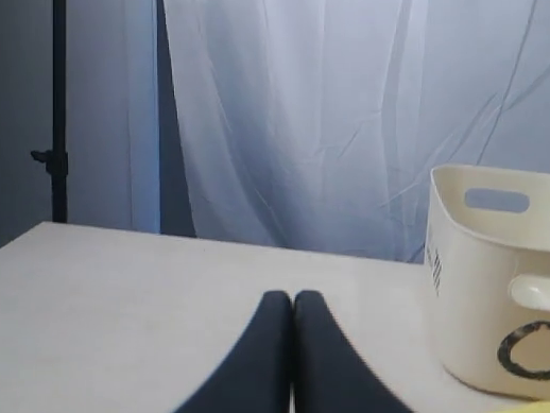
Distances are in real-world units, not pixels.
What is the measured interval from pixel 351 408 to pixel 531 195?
636 millimetres

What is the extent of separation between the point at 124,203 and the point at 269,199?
1.340ft

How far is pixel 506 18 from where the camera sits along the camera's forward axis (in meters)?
0.73

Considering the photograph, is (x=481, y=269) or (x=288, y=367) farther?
(x=481, y=269)

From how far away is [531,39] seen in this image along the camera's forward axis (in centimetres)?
73.1

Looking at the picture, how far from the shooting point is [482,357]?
457mm

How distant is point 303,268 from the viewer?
26.72 inches

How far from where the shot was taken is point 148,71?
1.05m

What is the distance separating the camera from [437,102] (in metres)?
0.78

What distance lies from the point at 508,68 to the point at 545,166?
0.16 metres

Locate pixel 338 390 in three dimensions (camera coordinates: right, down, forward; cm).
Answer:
(0.9, 2.7, 7.7)

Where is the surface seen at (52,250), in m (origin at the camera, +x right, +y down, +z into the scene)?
(-0.286, 0.056, 0.688)

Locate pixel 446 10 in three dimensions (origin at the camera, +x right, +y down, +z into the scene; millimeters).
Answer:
(244, -279, 733)

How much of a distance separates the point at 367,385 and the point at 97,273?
0.60m

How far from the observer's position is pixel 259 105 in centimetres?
86.4

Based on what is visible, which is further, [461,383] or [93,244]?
[93,244]

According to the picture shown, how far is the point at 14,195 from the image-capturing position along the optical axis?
1.23 metres

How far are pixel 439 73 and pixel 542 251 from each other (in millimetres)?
434

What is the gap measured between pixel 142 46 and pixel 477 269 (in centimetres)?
82.3

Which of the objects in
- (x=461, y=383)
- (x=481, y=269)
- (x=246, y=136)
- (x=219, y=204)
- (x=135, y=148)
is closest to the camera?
(x=481, y=269)

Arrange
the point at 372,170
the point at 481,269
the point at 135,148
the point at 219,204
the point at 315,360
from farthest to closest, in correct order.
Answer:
the point at 135,148, the point at 219,204, the point at 372,170, the point at 481,269, the point at 315,360

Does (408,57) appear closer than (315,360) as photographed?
No

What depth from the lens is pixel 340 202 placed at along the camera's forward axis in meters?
0.88
